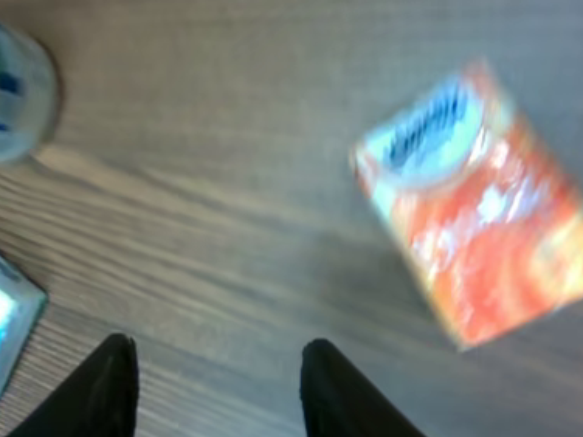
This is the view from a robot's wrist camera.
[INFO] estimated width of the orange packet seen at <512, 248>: 0.050 metres.
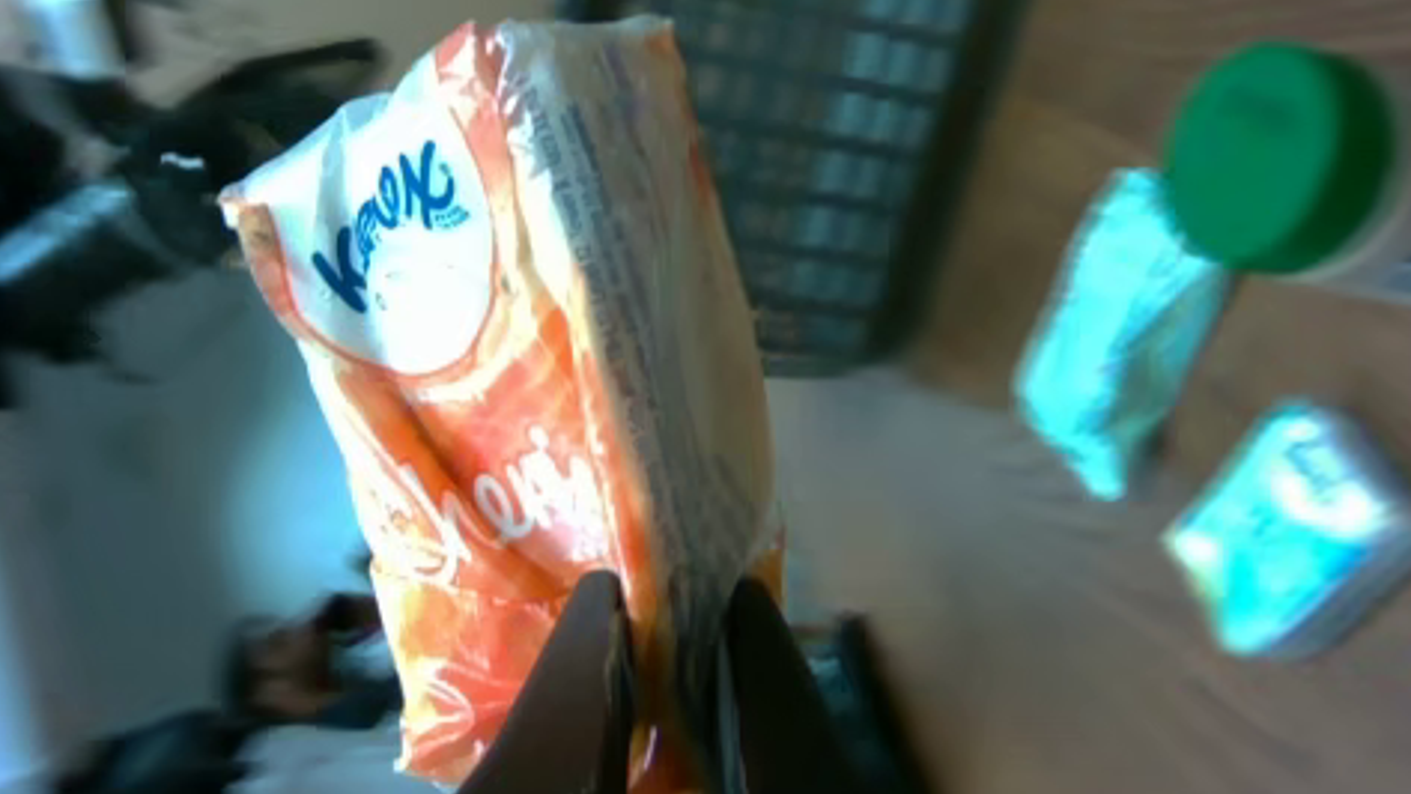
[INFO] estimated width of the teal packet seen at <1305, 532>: 0.078 metres.
